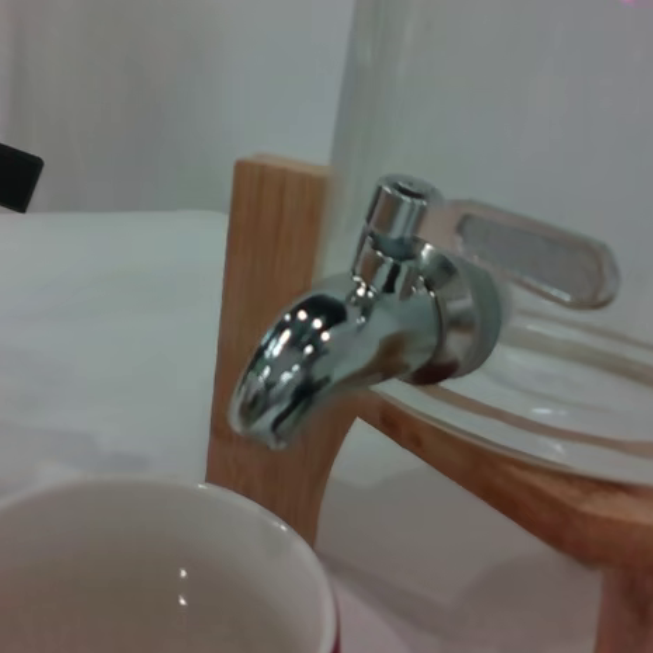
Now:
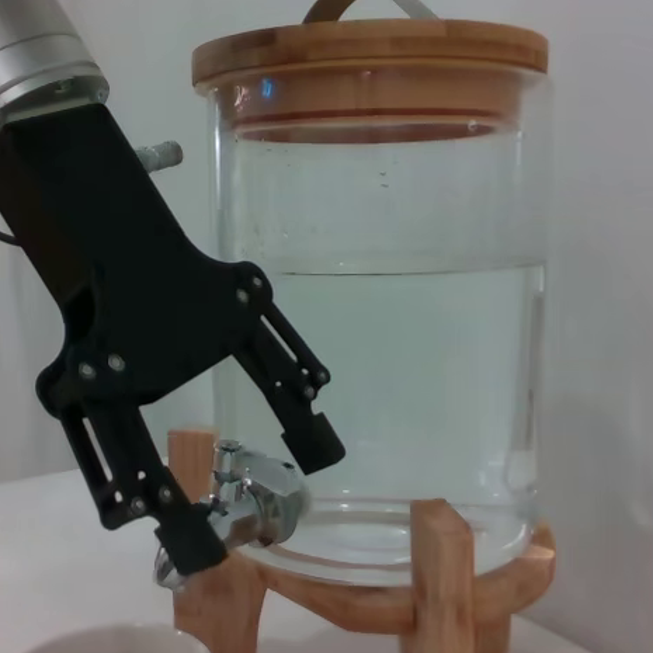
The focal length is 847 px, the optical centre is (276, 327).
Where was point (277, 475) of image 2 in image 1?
[479, 260]
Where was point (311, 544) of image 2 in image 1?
[502, 389]
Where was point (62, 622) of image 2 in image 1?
[41, 412]
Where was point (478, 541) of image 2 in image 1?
out of view
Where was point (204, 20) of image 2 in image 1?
out of view
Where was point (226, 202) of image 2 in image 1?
out of view
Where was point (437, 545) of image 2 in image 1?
out of view
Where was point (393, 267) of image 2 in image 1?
out of view
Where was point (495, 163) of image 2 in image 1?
out of view
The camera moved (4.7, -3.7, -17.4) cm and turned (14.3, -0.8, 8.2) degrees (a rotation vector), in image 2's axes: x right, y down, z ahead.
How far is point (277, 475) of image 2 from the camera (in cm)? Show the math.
Same point in image 1: (479, 260)
Lens distortion: small
Without the rotation = (479, 260) rotated by (-14.3, 0.8, -8.2) degrees = (497, 443)
Disparity in x = 497 − 277 = 220 px
Pixels from centre = 497 − 276 = 221 px
Depth = (focal length × move right − pixels from centre × move ahead) ÷ disparity = (847 × 4.7 − 221 × (-17.4)) ÷ 220 = (3980.9 − (-3845.4)) ÷ 220 = 7826.3 ÷ 220 = 35.6 cm
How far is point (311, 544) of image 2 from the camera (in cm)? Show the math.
Same point in image 1: (502, 389)
Lens distortion: small
Without the rotation = (502, 389) rotated by (-14.3, 0.8, -8.2) degrees = (548, 574)
Disparity in x = 548 − 311 = 237 px
Pixels from centre = 548 − 276 = 272 px
Depth = (focal length × move right − pixels from centre × move ahead) ÷ disparity = (847 × 4.7 − 272 × (-17.4)) ÷ 237 = (3980.9 − (-4732.8)) ÷ 237 = 8713.7 ÷ 237 = 36.8 cm
